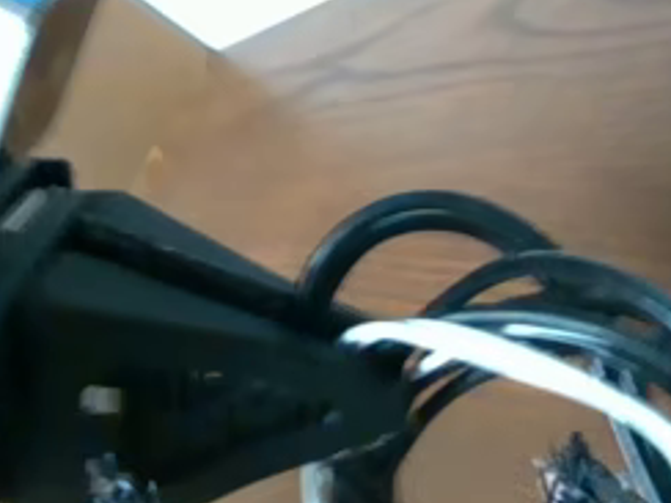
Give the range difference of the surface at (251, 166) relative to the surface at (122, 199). Close to 57 cm.
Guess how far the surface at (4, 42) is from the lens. 14 cm.
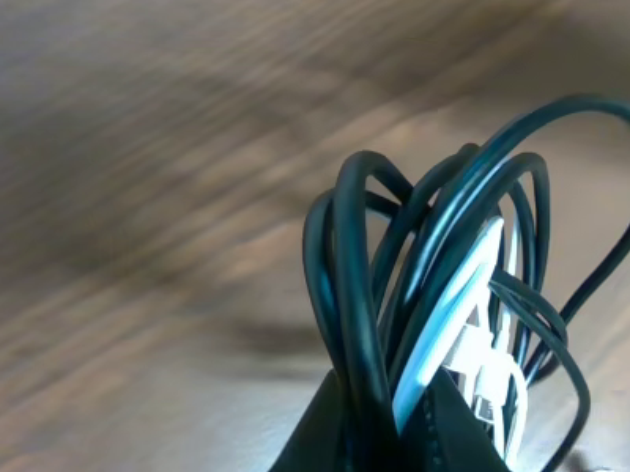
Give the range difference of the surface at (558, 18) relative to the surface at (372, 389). Close to 26 cm.
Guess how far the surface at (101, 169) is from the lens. 27 cm.
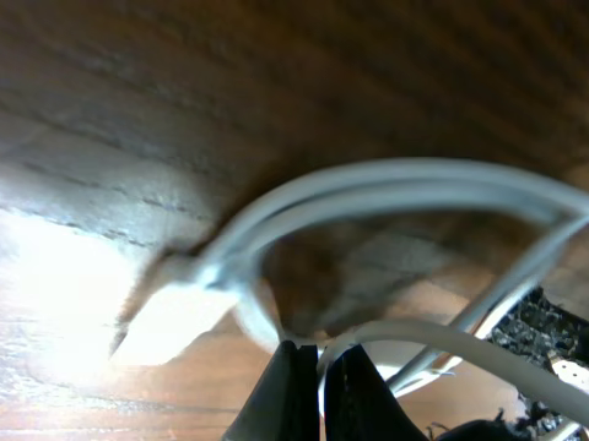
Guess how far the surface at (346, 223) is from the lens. 7 cm.
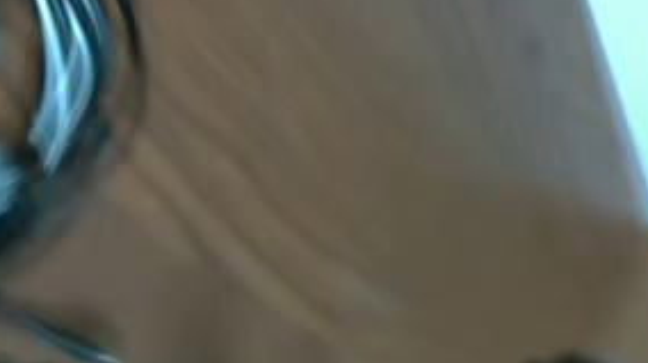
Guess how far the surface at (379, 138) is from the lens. 45 cm.
